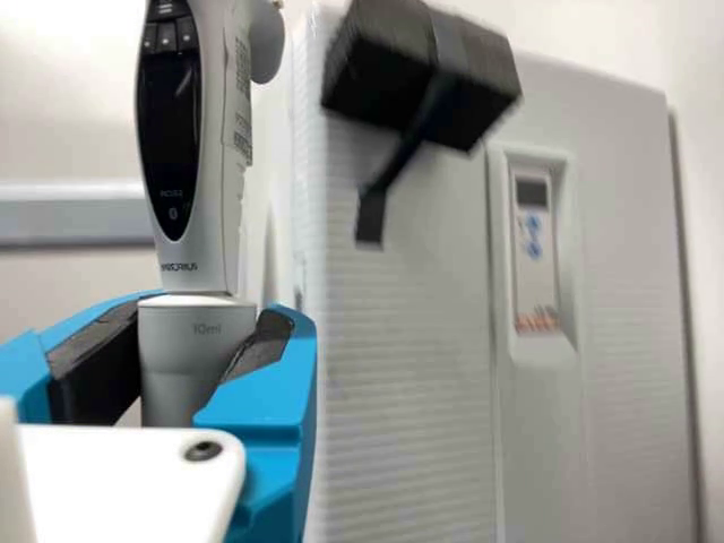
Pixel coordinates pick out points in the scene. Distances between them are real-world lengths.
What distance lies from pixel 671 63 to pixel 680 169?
0.318ft

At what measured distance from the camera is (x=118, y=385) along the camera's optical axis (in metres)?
0.106

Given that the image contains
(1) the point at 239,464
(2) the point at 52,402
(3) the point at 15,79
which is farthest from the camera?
(3) the point at 15,79

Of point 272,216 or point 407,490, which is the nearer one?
point 407,490

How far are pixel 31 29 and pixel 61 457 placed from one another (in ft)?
3.526

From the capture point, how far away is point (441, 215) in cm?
32.4

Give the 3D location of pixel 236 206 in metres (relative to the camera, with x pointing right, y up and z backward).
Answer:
(-0.031, 0.016, -0.123)

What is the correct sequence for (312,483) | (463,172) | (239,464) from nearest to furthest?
(239,464) → (312,483) → (463,172)

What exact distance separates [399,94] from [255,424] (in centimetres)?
23.2

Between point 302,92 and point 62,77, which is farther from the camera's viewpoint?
point 62,77

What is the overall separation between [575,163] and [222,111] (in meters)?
0.333

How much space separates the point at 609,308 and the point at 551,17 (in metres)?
0.386

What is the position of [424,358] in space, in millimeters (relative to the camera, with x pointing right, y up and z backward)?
(40, -54, -308)

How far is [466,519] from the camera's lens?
0.309 metres

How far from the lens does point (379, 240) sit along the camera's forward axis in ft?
1.000

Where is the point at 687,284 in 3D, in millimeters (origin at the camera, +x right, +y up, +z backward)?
(280, -10, -431)

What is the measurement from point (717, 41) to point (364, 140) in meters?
0.328

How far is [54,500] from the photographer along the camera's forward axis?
0.181 feet

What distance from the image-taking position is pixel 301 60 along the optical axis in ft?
1.020

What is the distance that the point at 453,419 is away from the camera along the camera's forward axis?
31.1 centimetres

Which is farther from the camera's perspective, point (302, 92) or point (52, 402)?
point (302, 92)

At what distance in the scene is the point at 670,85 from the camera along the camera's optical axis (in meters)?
0.447

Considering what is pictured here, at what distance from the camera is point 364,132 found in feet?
0.999
